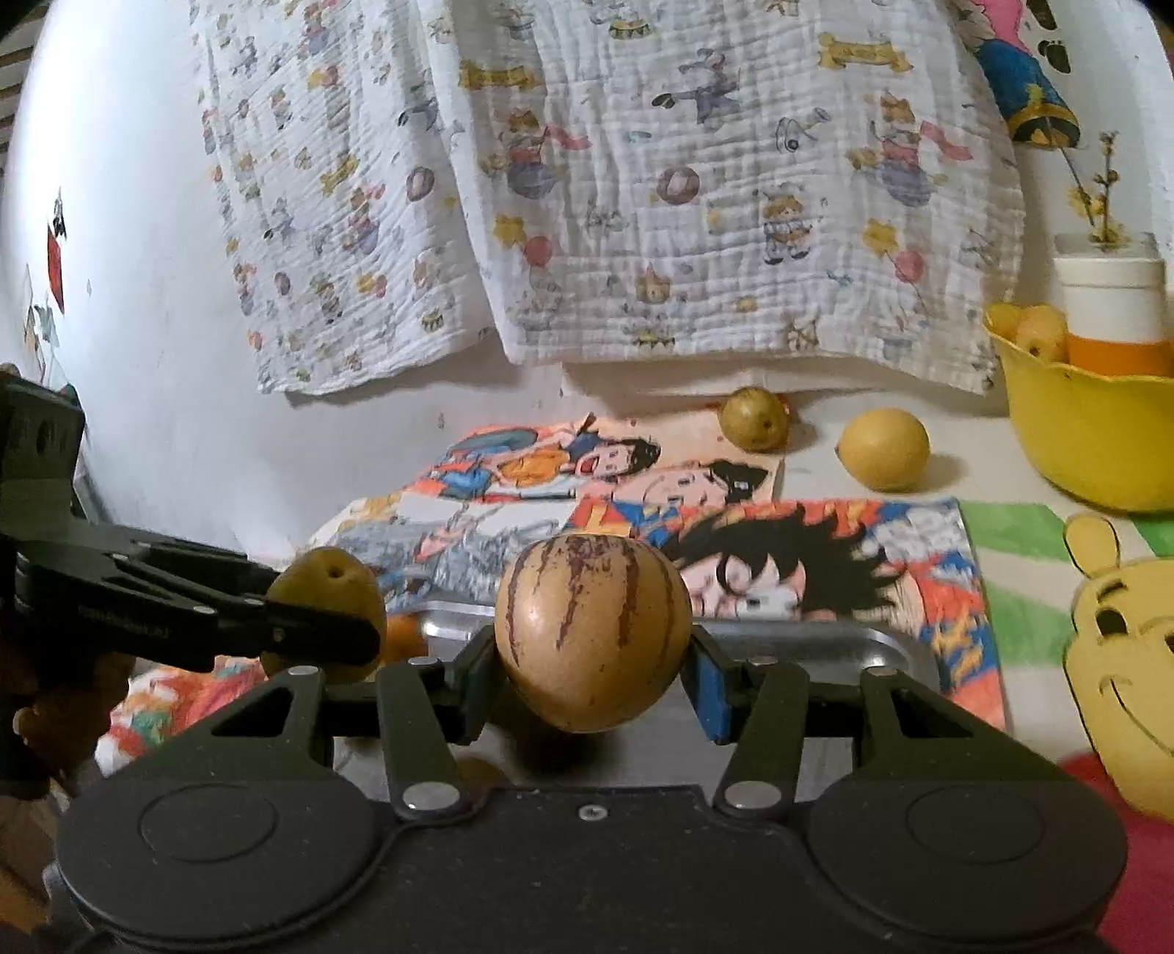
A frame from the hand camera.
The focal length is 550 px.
### What is the distance between the camera and the striped tan melon at pixel <593, 621> in inches? Answer in JSON.
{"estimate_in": 4.4}

### Let me know whether the striped tan melon at pixel <593, 621> exceeds 1 in in width. Answer in JSON.
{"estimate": true}

